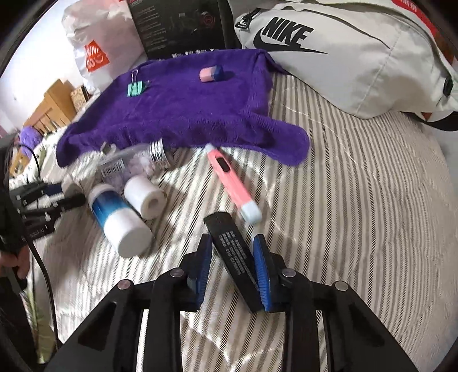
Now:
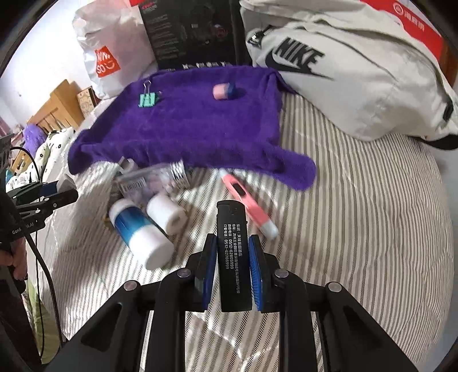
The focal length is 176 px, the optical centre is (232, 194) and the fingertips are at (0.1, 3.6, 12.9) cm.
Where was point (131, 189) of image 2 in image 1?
[111, 173]
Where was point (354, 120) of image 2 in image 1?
[349, 95]
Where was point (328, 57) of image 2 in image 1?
[317, 31]
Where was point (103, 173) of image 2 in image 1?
[89, 163]
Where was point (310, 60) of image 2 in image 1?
[299, 37]
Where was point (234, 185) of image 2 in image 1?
[218, 159]
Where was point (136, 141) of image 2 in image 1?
[119, 125]
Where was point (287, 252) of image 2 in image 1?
[280, 236]
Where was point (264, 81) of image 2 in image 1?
[252, 61]
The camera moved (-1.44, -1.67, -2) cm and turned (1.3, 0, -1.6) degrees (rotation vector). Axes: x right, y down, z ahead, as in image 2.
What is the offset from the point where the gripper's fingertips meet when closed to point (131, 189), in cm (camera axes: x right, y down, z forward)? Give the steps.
In image 1: (111, 173)
Lens distortion: too large to triangulate
Estimated depth ≈ 16.9 cm
Right of the camera ≈ -11.0 cm
Down from the camera ≈ -0.5 cm
Offset = (right, down, depth) - fingertips = (-11.0, -0.5, 16.9) - (0.1, 3.6, 12.9) = (-11.1, -4.1, 4.0) cm
Would closing now pinch that exact spot? no
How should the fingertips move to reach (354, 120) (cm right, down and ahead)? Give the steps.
In image 1: (349, 95)
Lens distortion: too large to triangulate
Estimated depth ≈ 18.2 cm
Right of the camera ≈ 16.5 cm
Down from the camera ≈ -10.0 cm
Offset = (right, down, depth) - fingertips = (16.5, -10.0, 18.2) - (0.1, 3.6, 12.9) = (16.4, -13.6, 5.3) cm
Would closing now pinch that exact spot? no
